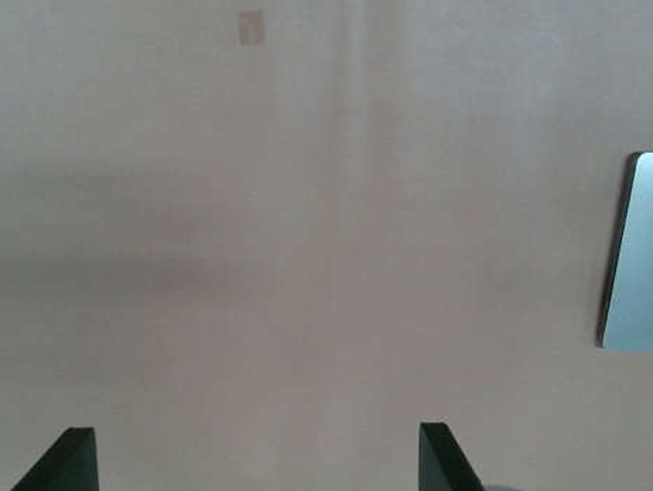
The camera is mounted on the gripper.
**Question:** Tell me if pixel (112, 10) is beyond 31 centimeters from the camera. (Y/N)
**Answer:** Y.

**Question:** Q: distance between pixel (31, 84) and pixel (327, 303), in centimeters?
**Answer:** roughly 36.4 centimeters

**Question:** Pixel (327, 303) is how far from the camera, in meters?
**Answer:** It's about 0.579 meters away.

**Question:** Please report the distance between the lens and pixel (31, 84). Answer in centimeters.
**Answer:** 50.4 centimeters.

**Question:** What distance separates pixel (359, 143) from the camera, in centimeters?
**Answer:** Its depth is about 53.5 centimeters.

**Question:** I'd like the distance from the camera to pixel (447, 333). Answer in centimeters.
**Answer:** Somewhere near 59.5 centimeters.

